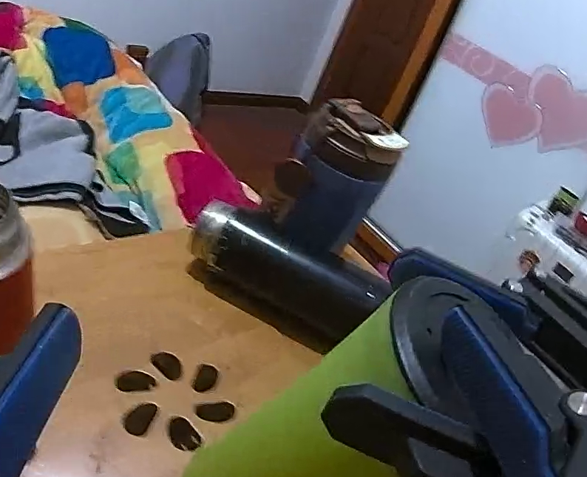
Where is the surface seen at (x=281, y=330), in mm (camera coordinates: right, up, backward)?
(-9, -76, -367)

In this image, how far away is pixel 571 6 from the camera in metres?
1.08

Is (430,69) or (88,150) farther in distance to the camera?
(430,69)

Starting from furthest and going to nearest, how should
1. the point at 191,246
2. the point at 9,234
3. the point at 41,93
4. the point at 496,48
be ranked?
the point at 496,48 → the point at 41,93 → the point at 191,246 → the point at 9,234

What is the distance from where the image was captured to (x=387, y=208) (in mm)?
1748

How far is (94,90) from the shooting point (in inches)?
31.38

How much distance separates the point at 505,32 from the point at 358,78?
4.108 ft

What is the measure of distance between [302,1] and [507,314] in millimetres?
2483

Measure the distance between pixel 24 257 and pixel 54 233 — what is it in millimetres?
307

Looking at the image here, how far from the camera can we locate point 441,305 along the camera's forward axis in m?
0.13

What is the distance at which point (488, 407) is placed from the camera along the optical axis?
0.294ft

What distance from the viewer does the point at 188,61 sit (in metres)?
1.79

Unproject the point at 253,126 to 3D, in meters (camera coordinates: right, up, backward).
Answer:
(-0.215, 0.603, -2.389)

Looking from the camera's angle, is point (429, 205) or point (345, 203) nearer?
point (345, 203)

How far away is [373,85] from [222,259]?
2.27 metres

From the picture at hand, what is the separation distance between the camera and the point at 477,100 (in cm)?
139.4

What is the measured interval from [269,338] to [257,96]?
2380mm

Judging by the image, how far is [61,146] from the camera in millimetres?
549

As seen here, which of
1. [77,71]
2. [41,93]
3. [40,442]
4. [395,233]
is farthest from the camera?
[395,233]

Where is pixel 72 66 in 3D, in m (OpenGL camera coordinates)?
(-0.445, 0.338, -0.789)

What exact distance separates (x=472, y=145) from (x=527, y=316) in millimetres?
1434

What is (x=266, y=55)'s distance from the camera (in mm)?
2370
